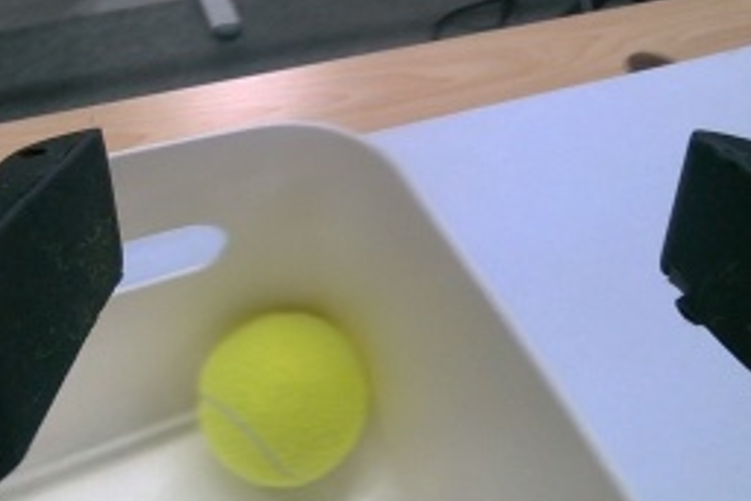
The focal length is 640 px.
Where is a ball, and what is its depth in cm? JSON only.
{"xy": [283, 399], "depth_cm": 23.4}
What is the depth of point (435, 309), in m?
0.187
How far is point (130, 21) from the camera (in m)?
1.561
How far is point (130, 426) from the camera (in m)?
0.273
